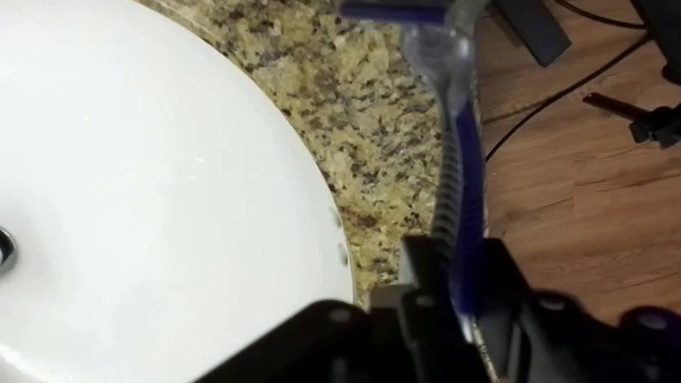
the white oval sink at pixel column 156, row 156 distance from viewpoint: 36.0 centimeters
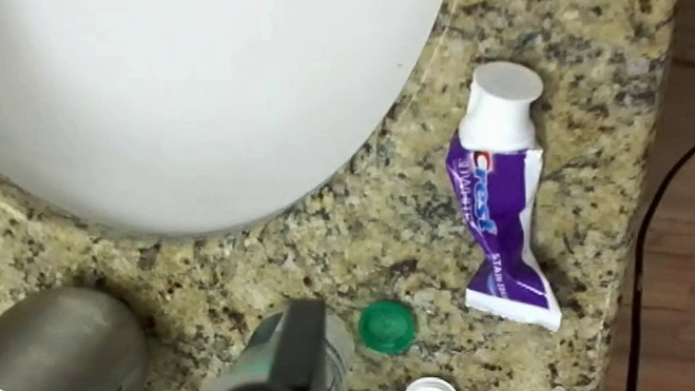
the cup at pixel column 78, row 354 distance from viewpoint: 42.4 centimeters
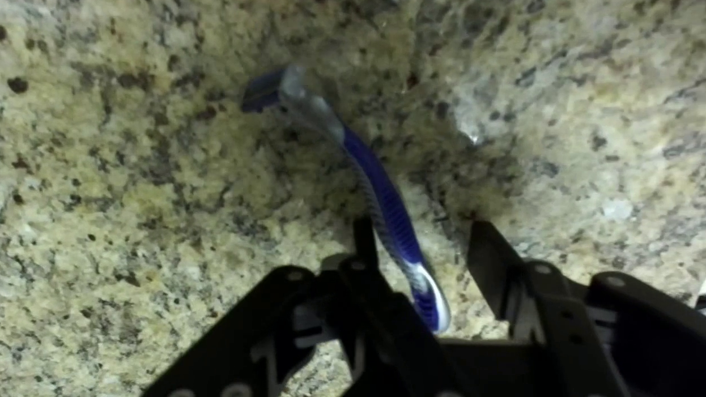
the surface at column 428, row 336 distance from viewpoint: 8.9 centimeters
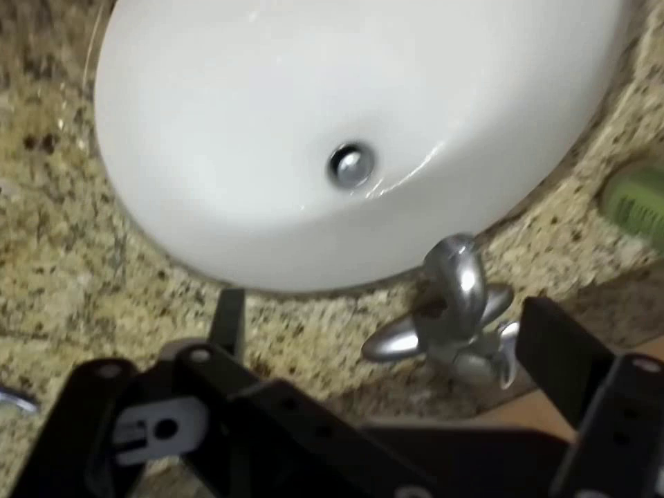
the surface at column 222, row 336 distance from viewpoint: 12.5 centimeters
